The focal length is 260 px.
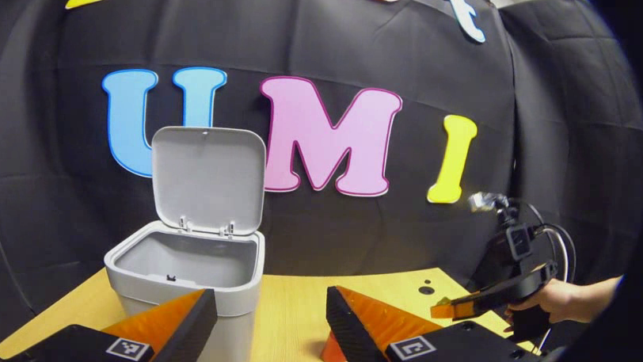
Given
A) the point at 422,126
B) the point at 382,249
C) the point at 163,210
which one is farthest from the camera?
the point at 382,249

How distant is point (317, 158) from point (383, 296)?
0.504 metres

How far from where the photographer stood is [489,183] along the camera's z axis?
78.0 cm

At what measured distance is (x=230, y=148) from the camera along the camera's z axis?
375 mm

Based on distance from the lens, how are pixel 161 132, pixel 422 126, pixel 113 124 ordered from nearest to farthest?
pixel 161 132 → pixel 113 124 → pixel 422 126

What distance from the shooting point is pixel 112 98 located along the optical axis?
0.440 m

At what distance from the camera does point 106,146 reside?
0.479 m

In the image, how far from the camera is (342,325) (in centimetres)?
11.2

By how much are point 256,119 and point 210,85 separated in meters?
0.147

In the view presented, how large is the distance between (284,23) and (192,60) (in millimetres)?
250

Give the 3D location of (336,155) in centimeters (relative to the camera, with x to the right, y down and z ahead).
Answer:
(3.8, -7.1, 62.6)

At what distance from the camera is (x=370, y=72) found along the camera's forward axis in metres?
0.583

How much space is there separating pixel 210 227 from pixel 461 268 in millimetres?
984

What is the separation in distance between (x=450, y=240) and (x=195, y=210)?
83.3 cm

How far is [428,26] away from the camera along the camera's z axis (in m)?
0.574

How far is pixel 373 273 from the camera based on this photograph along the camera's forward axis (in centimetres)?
79.7

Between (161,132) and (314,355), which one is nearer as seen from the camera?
(161,132)

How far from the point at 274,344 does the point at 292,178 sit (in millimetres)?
456

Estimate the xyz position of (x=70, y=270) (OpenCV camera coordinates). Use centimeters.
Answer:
(-91.2, 41.5, 53.5)

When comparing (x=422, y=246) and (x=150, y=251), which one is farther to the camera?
(x=422, y=246)

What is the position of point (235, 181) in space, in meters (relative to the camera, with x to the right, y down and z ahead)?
(-0.140, 0.001, 0.395)

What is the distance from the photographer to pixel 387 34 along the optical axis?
562 millimetres

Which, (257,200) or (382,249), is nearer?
(257,200)
